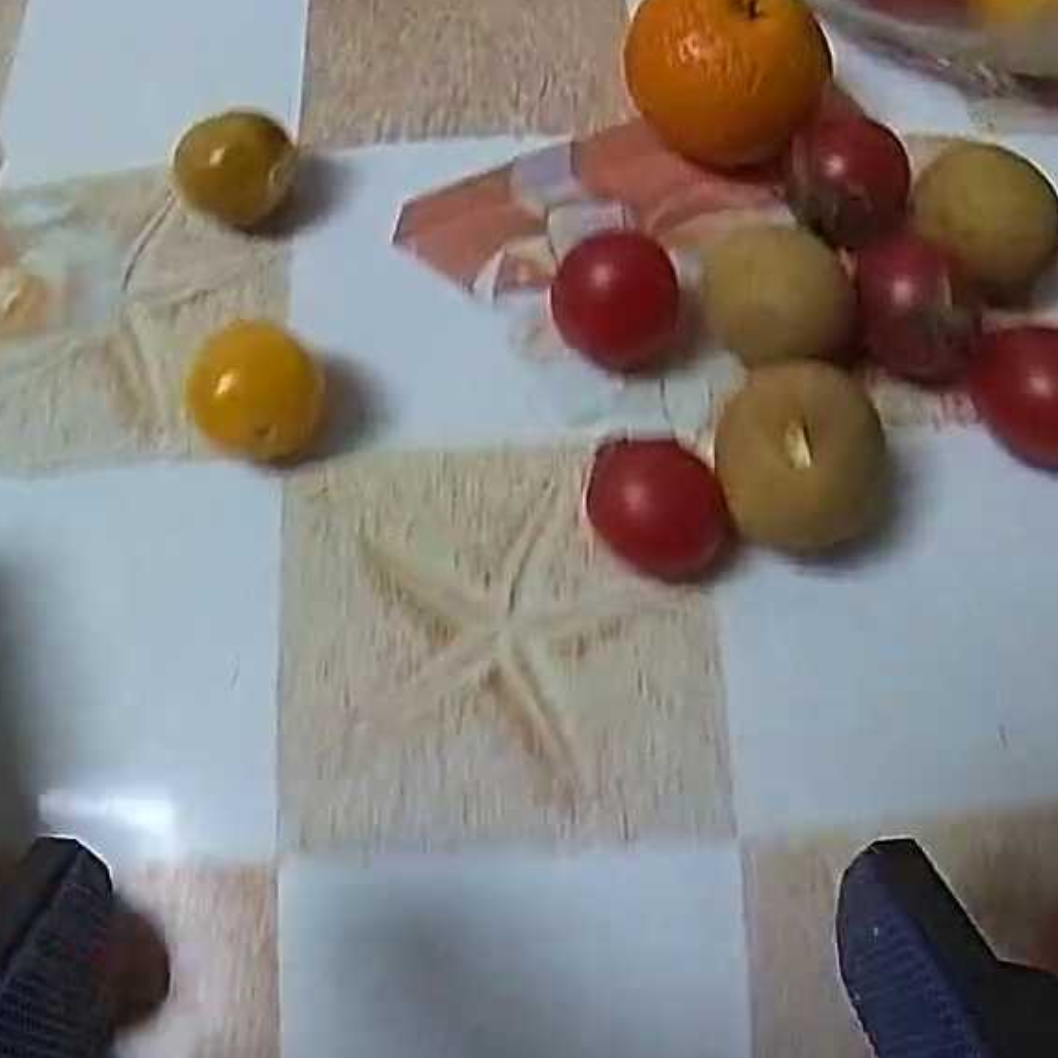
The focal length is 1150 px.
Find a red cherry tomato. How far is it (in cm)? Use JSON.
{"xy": [611, 297], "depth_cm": 17.1}
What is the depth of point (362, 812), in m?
0.162
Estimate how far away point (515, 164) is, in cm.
20.1
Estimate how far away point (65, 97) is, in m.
0.215
